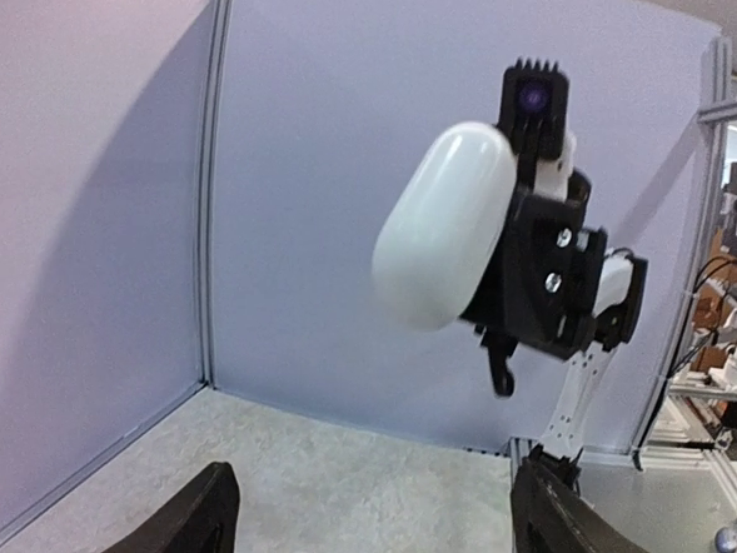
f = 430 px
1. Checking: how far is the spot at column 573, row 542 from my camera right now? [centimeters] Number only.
6.1
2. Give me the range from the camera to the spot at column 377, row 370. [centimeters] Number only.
88.5
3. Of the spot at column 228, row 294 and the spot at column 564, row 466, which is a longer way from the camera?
spot at column 228, row 294
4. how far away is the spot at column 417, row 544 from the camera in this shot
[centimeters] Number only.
56.1
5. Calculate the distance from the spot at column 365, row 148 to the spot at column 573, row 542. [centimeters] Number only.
78.4
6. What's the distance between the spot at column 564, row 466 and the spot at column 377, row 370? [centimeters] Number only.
44.1
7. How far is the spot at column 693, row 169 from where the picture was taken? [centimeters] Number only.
62.6
